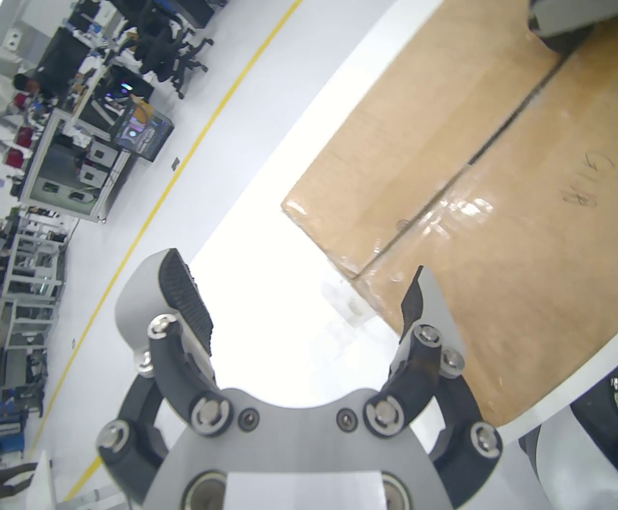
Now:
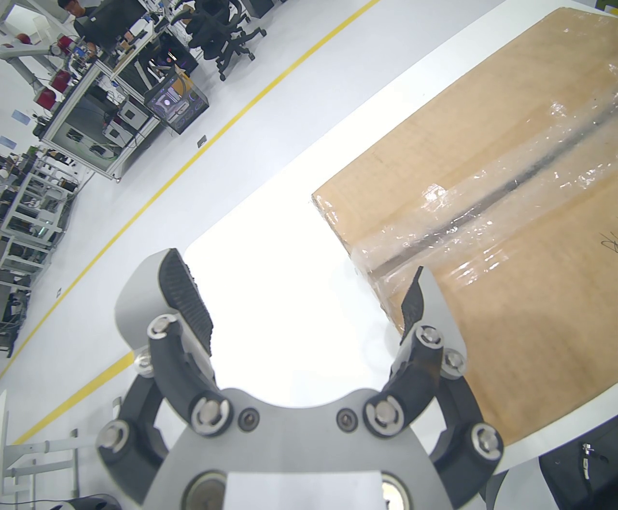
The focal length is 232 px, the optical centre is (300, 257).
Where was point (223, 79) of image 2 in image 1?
[181, 97]
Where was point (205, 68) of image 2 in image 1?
[162, 91]
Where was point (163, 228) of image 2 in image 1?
hidden
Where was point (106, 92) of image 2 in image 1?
[71, 138]
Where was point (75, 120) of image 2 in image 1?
[48, 172]
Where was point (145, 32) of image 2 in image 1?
[94, 69]
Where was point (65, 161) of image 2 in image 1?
[49, 214]
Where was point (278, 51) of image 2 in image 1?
[230, 57]
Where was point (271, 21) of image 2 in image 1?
[216, 29]
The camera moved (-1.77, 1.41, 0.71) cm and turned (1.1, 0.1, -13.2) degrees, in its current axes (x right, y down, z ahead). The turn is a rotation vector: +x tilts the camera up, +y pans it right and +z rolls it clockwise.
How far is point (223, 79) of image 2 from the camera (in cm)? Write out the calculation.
Same point in image 1: (181, 97)
Lens distortion: too large to triangulate
Depth ≈ 243.2 cm
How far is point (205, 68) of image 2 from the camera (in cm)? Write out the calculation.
Same point in image 1: (162, 91)
Lens distortion: too large to triangulate
Depth ≈ 291.7 cm
